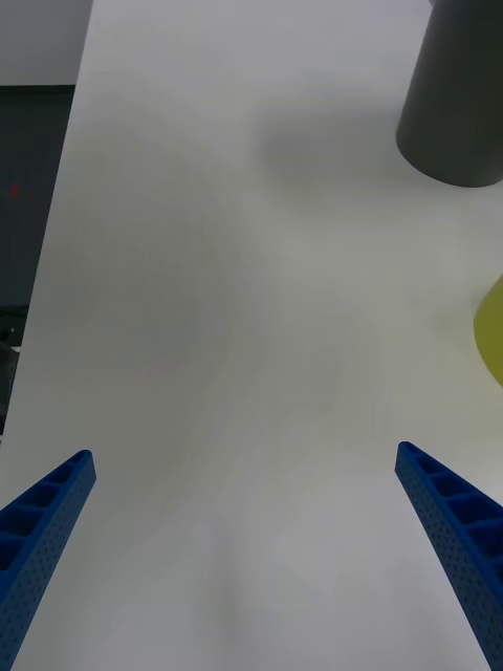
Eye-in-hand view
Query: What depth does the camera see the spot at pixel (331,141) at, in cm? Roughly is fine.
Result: 53 cm
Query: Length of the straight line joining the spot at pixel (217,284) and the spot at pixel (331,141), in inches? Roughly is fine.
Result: 11 in
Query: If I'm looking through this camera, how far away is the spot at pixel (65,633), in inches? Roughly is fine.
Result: 10 in
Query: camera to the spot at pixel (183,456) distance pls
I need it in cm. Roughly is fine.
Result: 32 cm
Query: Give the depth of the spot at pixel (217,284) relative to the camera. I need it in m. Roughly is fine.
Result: 0.40 m
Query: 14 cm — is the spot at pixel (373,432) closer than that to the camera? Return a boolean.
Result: false
